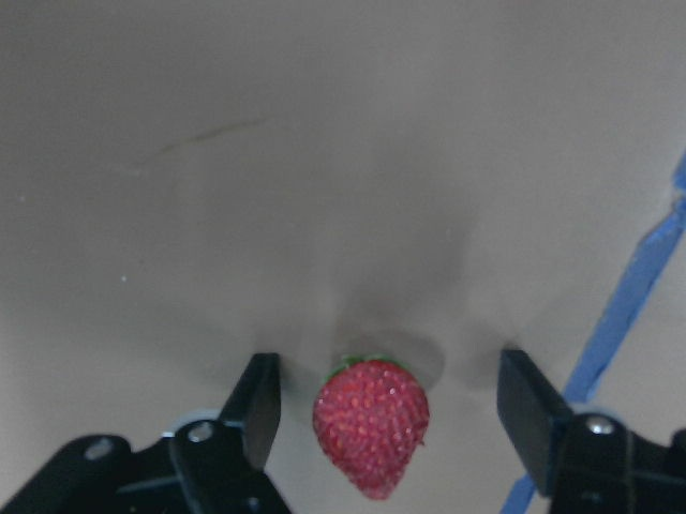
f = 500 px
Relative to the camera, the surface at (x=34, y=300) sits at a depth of 0.130 m.
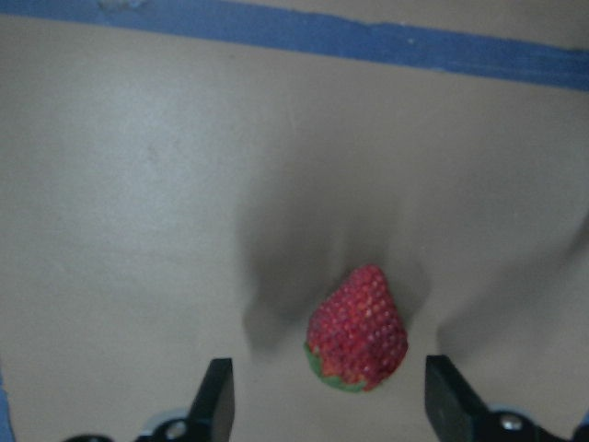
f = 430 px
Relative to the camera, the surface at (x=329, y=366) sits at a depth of 0.128 m.
